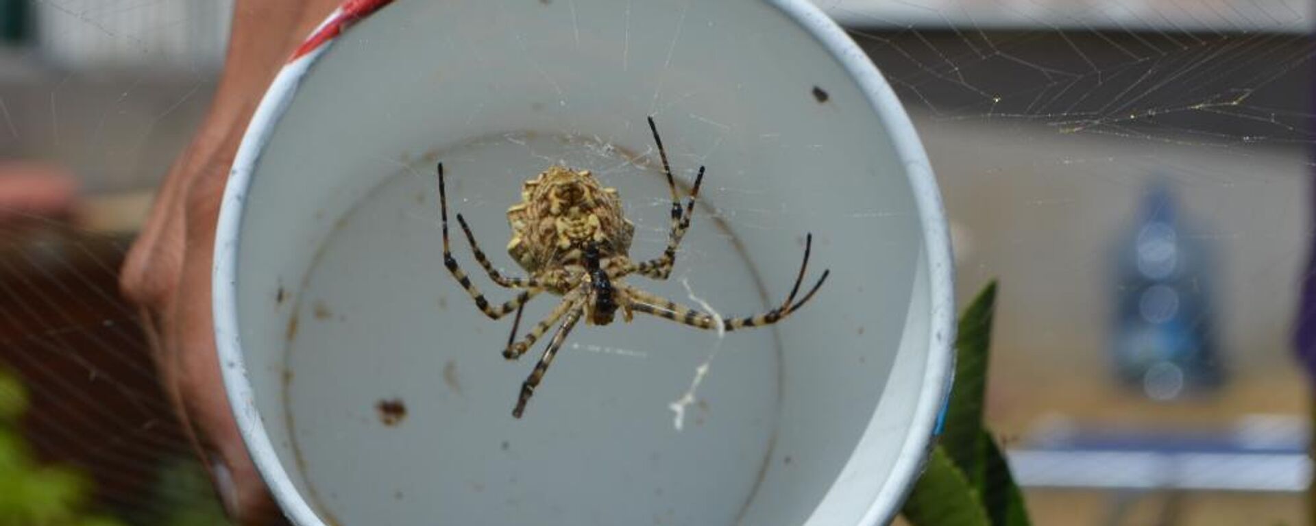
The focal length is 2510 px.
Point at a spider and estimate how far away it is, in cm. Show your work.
Pixel: (589, 262)
Opposite edges: (444, 251), (825, 278)
Apparent size = √((825 − 444)² + (278 − 251)²) = 382 px
Physical size ≈ 5.6 cm
Depth = focal length × physical size / apparent size = 2510 × 5.6 / 382 = 36.8 cm
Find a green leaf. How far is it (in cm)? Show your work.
Pixel: (970, 385)
Opposite edges: (962, 470), (988, 283)
Apparent size = √((988 − 962)² + (470 − 283)²) = 189 px
Physical size ≈ 2.7 cm
Depth = focal length × physical size / apparent size = 2510 × 2.7 / 189 = 35.9 cm
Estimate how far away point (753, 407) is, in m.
0.350
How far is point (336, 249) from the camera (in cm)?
34.2
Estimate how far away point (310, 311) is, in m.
0.339
